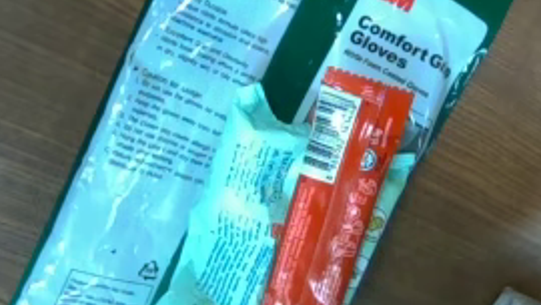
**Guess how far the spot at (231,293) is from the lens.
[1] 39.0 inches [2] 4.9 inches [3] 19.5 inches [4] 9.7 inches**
4

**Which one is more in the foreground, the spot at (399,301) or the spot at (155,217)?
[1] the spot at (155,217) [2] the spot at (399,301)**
1

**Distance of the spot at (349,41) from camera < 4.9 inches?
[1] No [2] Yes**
1

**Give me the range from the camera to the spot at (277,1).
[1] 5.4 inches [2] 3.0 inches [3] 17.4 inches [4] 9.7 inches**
4

